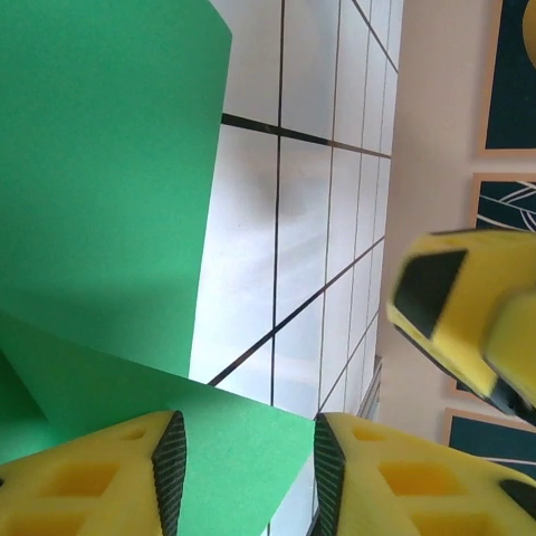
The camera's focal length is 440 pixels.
In this image, the green paper at (65, 116) sits on the gripper's left.
By my estimate, the green paper at (65, 116) is 4 inches from the camera.
In the gripper's camera frame, the direction toward the green paper at (65, 116) is up.
